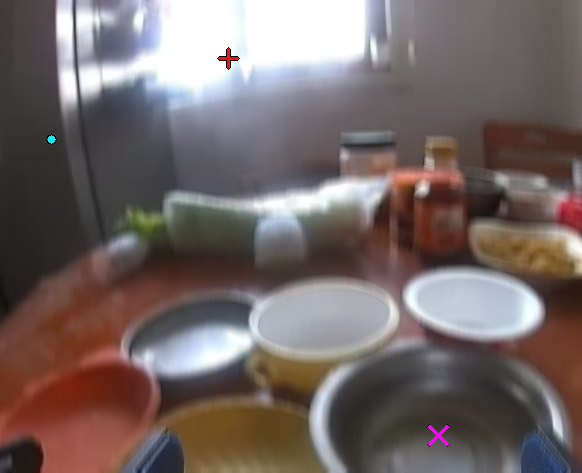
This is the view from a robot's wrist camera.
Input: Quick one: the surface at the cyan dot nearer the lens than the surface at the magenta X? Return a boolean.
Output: False
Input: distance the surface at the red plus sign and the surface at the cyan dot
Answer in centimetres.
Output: Somewhere around 80.4 cm.
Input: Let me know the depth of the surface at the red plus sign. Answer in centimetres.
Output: Close to 148.6 cm.
